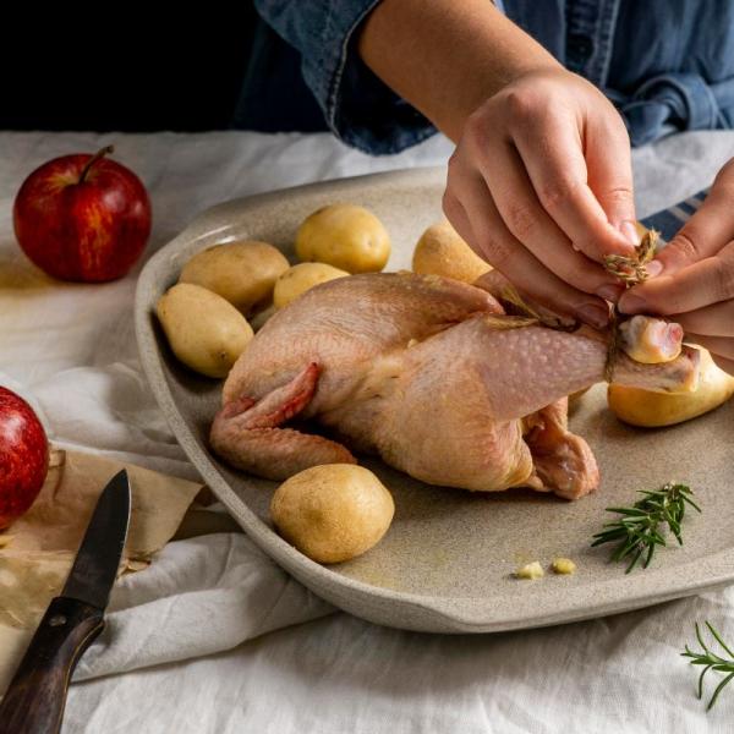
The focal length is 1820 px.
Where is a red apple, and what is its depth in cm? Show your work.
Location: (82, 217)
Edge pixels: (14, 207), (149, 226)
Size in pixels = sqrt((149 - 14)**2 + (226 - 207)**2) = 136 px
Real size ~ 8.2 cm
Distance = focal length * real size / size in pixels = 1820 * 8.2 / 136 = 109.7 cm
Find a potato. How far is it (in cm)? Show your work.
Location: (333, 511)
Edge pixels: (270, 513), (394, 509)
Size in pixels = sqrt((394 - 270)**2 + (513 - 509)**2) = 124 px
Real size ~ 5.6 cm
Distance = focal length * real size / size in pixels = 1820 * 5.6 / 124 = 82.2 cm
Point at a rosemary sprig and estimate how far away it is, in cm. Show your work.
Location: (646, 524)
Edge pixels: (609, 558), (690, 491)
Size in pixels = sqrt((690 - 609)**2 + (558 - 491)**2) = 105 px
Real size ~ 4.9 cm
Distance = focal length * real size / size in pixels = 1820 * 4.9 / 105 = 84.9 cm
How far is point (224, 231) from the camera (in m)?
1.074
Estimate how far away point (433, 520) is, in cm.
86.6
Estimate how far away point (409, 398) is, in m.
0.863
